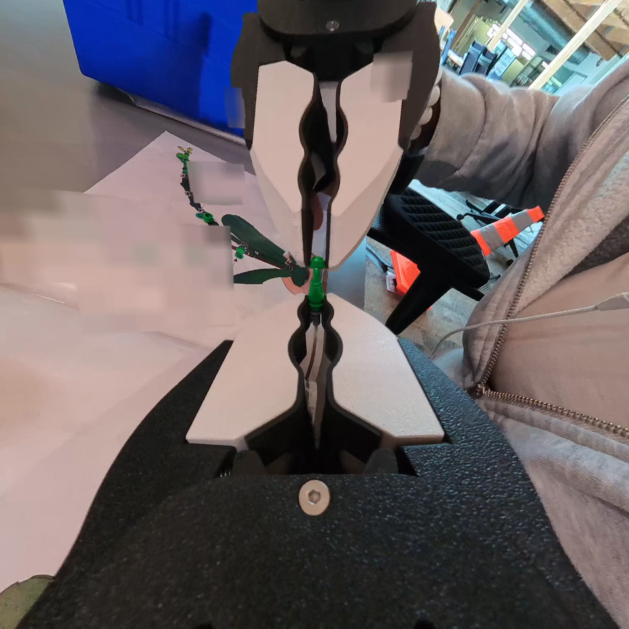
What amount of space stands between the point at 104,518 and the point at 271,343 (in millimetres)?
58

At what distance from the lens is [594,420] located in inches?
4.96

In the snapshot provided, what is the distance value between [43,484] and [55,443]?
14 mm

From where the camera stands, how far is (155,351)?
139 millimetres

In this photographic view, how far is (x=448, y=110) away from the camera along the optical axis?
0.209 metres

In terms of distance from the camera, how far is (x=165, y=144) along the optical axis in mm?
233

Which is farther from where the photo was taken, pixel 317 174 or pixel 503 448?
pixel 317 174

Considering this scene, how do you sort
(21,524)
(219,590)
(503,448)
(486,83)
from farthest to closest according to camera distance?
1. (486,83)
2. (21,524)
3. (503,448)
4. (219,590)

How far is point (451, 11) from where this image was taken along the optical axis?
4113mm

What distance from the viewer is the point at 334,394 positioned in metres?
0.075

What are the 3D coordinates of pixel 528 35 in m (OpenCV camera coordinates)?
(3.396, -4.413, 4.180)

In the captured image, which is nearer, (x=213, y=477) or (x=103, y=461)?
(x=213, y=477)

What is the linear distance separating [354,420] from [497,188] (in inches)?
12.49

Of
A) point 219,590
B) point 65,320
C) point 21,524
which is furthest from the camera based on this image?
point 65,320

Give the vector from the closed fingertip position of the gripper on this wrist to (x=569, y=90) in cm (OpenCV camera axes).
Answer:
(22.8, -19.1, 9.1)

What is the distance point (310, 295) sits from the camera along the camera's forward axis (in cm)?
12.0

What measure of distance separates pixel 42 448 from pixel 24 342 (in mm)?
49

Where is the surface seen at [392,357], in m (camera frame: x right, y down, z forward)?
(0.026, 0.014, 0.087)

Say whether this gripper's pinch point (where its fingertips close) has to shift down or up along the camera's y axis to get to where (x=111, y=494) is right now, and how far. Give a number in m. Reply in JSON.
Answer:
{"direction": "down", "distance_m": 0.046}

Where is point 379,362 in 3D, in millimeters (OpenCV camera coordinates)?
(21, 15, 85)

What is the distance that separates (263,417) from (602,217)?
9.06 inches

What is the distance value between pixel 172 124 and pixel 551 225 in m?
0.330

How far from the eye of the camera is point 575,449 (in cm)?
12.0

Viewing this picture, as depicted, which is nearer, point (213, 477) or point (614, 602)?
point (213, 477)

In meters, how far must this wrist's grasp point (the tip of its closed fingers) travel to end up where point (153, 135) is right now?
0.223

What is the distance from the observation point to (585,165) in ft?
0.567

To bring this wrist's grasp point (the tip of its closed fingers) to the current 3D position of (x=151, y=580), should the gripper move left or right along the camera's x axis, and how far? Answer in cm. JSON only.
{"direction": "left", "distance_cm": 2.5}
